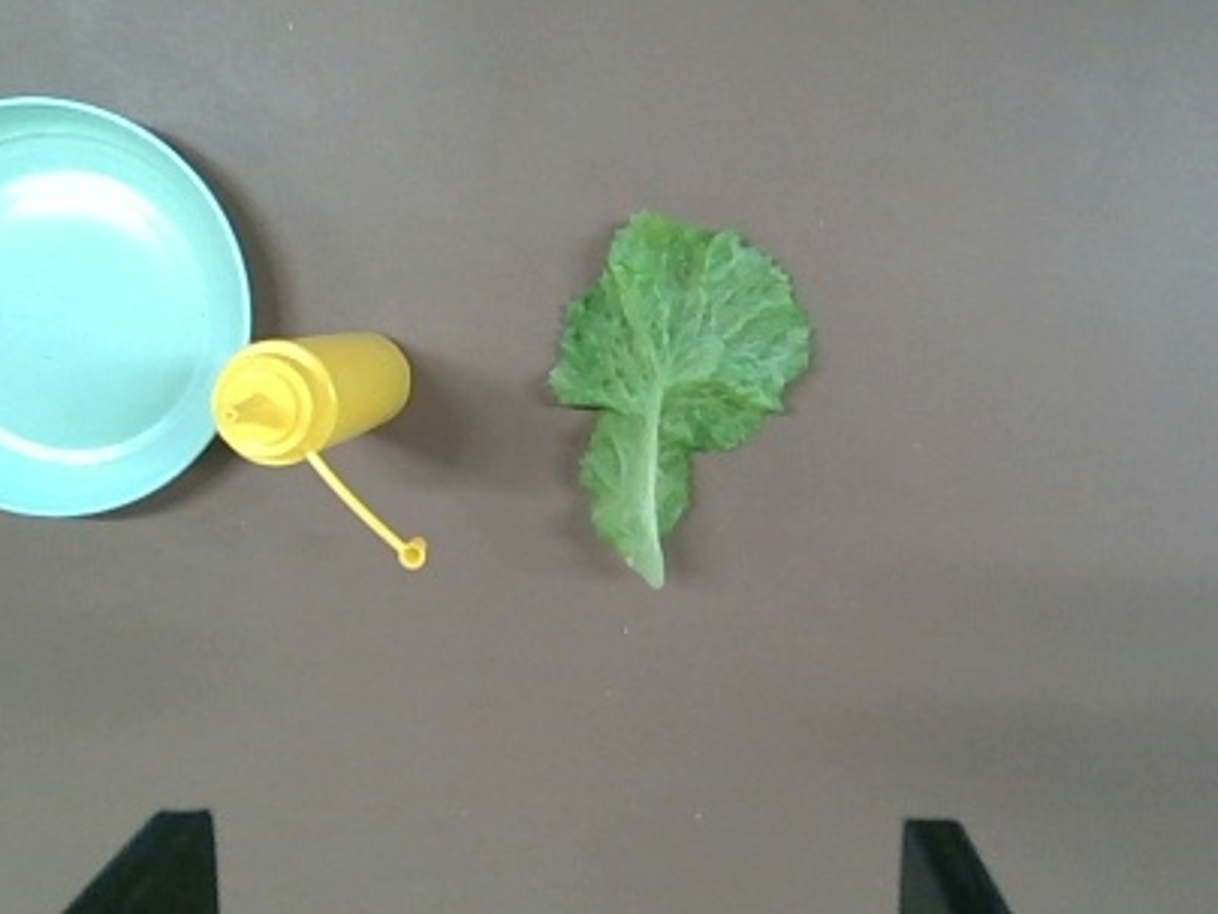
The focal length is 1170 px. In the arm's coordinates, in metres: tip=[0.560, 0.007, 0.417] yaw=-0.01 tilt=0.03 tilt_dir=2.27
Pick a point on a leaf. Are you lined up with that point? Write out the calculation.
Leaf: pixel (688, 342)
Going straight down, the gripper lands at: (633, 472)
Gap right in the image: about 0.026 m
Gap up in the image: about 0.061 m
Image right, in the arm's axes = (cos(yaw), sin(yaw)) = (cos(-0.01), sin(-0.01)) = (1.000, -0.010)
Image up, in the arm's axes = (-sin(yaw), cos(yaw)) = (0.010, 1.000)
Move = gap right * image right + gap up * image up = 0.026 * (1.000, -0.010) + 0.061 * (0.010, 1.000) = (0.027, 0.061) m
New position = tip + move = (0.560, 0.007) + (0.027, 0.061) = (0.587, 0.068) m
Distance to move = sqrt(0.027^2 + 0.061^2) = 0.067 m
Lined up (within 0.02 m)? 0.067 >= 0.02, so no
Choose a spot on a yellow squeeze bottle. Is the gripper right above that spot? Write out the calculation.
Yellow squeeze bottle: pixel (293, 399)
Going straight down, the gripper lands at: (633, 472)
Gap right in the image: about -0.120 m
Gap up in the image: about 0.045 m
Image right, in the arm's axes = (cos(yaw), sin(yaw)) = (cos(-0.01), sin(-0.01)) = (1.000, -0.010)
Image up, in the arm's axes = (-sin(yaw), cos(yaw)) = (0.010, 1.000)
Move = gap right * image right + gap up * image up = -0.120 * (1.000, -0.010) + 0.045 * (0.010, 1.000) = (-0.120, 0.046) m
New position = tip + move = (0.560, 0.007) + (-0.120, 0.046) = (0.440, 0.053) m
Distance to move = sqrt((-0.120)^2 + 0.046^2) = 0.129 m
Lined up (within 0.02 m)? 0.129 >= 0.02, so no
